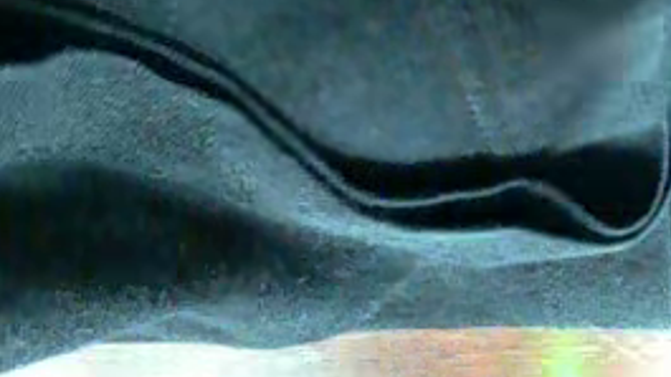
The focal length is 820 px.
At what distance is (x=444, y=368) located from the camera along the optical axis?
219 mm

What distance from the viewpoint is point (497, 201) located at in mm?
144

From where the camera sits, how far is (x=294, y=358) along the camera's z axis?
0.738 ft

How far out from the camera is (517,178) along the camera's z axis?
14.2 cm

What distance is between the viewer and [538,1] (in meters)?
0.111

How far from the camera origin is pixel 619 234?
144 mm

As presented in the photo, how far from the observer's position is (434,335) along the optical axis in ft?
0.667

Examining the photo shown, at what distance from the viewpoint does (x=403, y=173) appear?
14.5 cm
